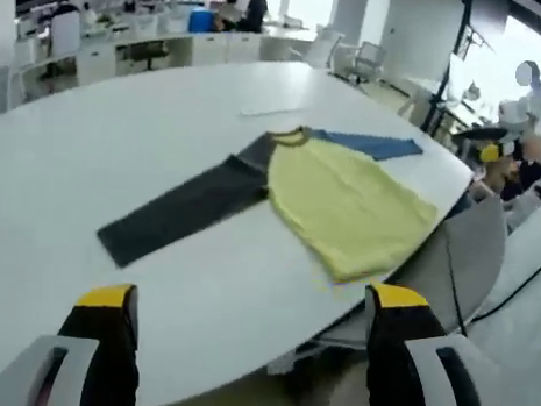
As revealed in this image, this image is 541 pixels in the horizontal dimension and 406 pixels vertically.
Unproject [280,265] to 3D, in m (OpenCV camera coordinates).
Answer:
(0.017, 0.096, 0.368)

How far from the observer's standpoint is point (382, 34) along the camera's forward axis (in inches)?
147.37

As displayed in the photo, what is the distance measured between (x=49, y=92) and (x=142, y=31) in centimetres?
118.2

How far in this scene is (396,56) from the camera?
4139 millimetres

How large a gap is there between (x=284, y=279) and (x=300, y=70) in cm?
122.3

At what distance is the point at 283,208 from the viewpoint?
443 mm

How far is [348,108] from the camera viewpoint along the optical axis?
0.896 metres

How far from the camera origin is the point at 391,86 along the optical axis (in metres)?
4.627

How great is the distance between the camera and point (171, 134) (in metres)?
0.570

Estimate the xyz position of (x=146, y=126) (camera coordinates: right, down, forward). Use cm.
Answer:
(-33.4, -20.4, 58.2)

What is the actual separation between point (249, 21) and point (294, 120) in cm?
247.6

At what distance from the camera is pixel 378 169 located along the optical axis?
585 millimetres

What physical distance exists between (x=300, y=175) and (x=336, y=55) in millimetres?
3546

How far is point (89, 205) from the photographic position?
0.369 meters

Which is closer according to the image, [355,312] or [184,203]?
[355,312]

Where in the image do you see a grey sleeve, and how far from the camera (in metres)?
(176, 215), 0.395 metres

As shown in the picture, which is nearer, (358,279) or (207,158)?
(358,279)

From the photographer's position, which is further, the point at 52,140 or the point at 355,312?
the point at 52,140
